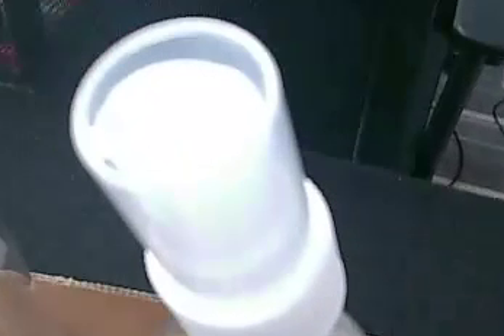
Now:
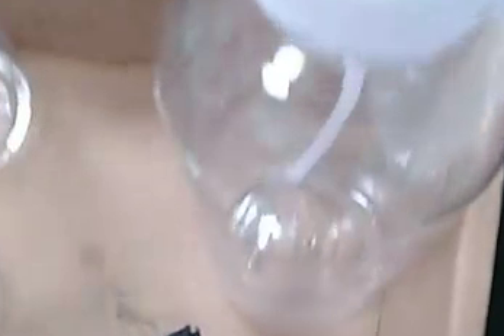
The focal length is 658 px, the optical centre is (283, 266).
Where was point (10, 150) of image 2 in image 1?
out of view
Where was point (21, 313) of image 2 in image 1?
out of view
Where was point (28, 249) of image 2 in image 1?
out of view
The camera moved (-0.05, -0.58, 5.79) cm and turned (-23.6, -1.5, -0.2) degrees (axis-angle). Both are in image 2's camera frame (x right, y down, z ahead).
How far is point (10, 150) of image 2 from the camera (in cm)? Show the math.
In image 1: out of view, so can't triangulate
Depth ≈ 15.6 cm
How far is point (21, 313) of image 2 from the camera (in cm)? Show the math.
In image 1: out of view, so can't triangulate
Depth ≈ 15.2 cm
